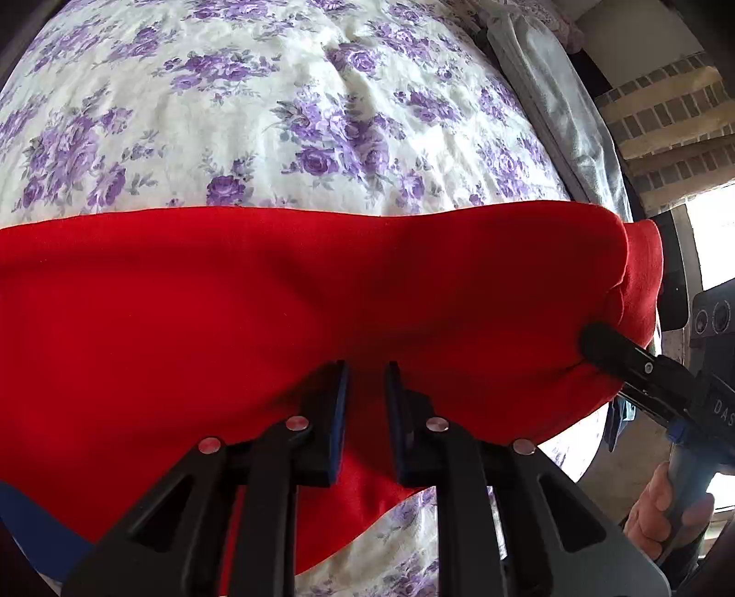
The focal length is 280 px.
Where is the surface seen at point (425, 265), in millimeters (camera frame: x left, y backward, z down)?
(-24, -112, -15)

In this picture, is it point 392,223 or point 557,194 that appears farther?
point 557,194

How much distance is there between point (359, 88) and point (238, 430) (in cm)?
19.7

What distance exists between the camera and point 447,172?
0.546 ft

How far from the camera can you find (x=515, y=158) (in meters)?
0.214

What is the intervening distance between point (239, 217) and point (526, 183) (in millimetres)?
247

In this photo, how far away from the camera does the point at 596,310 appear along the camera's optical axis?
0.315 feet

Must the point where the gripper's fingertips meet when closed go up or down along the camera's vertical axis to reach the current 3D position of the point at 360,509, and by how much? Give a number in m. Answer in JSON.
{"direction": "down", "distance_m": 0.054}

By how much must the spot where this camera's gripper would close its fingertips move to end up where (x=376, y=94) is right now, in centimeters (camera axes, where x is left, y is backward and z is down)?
(-0.8, -1.8, -16.9)

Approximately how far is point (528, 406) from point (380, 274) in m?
0.093

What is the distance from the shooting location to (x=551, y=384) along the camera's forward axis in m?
0.109

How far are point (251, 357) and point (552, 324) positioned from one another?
4.90 inches

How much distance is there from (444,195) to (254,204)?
0.371 ft

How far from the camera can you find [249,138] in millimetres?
106

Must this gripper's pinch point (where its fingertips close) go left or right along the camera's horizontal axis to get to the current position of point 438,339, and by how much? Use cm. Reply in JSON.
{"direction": "right", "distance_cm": 3.1}

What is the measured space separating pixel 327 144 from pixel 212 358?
11.2 cm

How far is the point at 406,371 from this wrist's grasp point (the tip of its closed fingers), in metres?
0.022

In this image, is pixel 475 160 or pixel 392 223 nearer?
pixel 392 223

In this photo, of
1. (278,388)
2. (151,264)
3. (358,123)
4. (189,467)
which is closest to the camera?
(189,467)

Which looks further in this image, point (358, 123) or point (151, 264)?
point (358, 123)

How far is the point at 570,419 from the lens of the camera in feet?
0.340

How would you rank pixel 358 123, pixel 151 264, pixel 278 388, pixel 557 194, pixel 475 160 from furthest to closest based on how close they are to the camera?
pixel 557 194 > pixel 475 160 > pixel 358 123 > pixel 278 388 > pixel 151 264

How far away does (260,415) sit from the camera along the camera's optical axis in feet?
0.318

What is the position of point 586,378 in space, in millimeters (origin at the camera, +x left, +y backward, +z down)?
(-109, -103, 38)

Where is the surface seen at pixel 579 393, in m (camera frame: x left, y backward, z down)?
(-0.105, -0.104, 0.045)

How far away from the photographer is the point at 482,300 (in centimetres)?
11.0

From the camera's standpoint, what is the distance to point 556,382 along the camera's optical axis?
10.8cm
